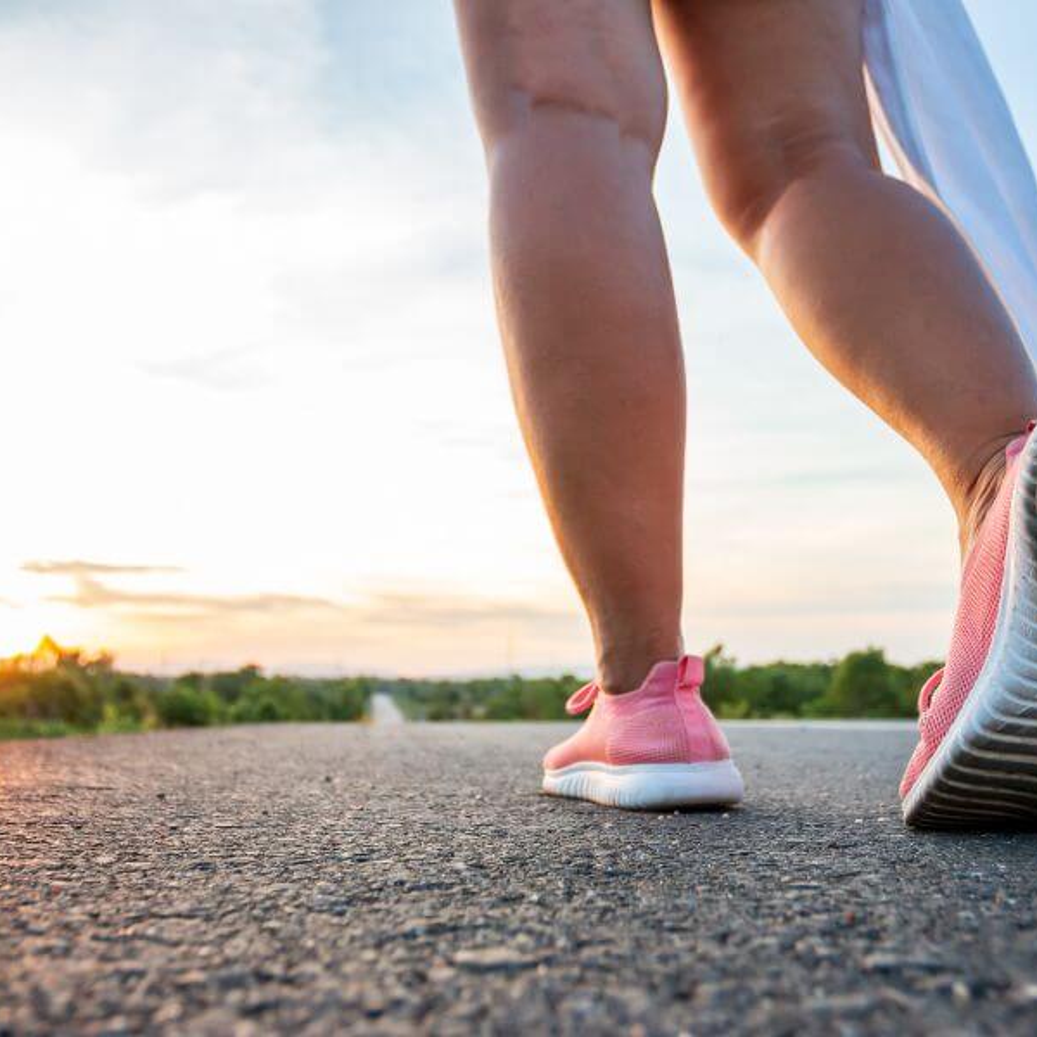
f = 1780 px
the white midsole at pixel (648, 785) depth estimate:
1.02 meters
